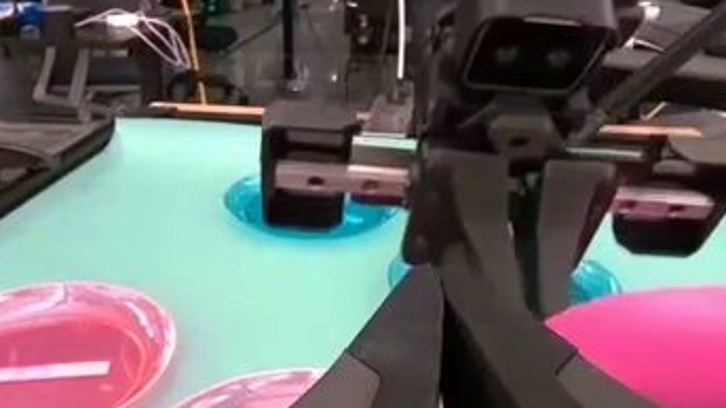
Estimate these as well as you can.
I'd like the distance from the camera to point (x=387, y=341).
Answer:
7.7 cm
For this image, determine the depth of point (x=442, y=320).
Answer:
8.5 cm
What distance separates point (x=530, y=85) from the camera?
Answer:
24.3 cm
What distance is point (x=437, y=110) from the camera at?
Answer:
24.8 cm
Is it the case that point (x=150, y=377) lies farther from the camera than point (x=722, y=252)?
Answer:
No
quick q: point (x=64, y=81) under 200 cm from the cam?
Answer:
No
